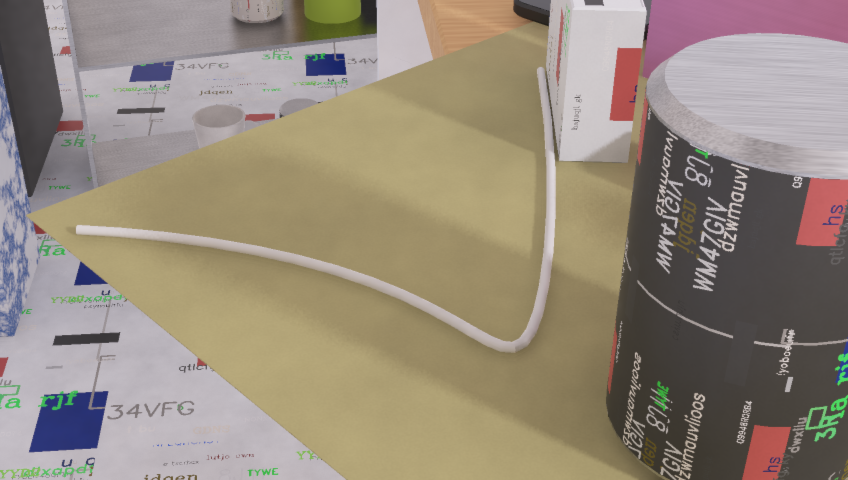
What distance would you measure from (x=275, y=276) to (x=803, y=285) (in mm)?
194

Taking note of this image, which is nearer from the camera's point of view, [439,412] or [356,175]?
[439,412]

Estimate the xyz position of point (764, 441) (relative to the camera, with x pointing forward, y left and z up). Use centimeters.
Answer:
(29.0, -8.7, -5.2)

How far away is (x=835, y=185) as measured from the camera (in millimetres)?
248

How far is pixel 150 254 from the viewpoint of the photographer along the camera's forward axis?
408 mm

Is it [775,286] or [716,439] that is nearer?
[775,286]

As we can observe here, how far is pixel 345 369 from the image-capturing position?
355 millimetres

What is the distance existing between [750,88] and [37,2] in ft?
5.75

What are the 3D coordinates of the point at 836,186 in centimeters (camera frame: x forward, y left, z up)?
(24.9, -9.1, 1.2)

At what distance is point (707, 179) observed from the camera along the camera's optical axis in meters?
0.26

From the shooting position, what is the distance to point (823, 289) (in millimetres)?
264

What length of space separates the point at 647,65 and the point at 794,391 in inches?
11.11

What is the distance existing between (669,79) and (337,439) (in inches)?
5.48

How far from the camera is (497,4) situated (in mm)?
618

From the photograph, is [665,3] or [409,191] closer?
[409,191]

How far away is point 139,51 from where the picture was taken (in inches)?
61.13

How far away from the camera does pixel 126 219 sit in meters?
0.43

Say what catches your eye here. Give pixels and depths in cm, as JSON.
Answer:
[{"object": "box", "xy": [594, 76], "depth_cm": 44.7}]
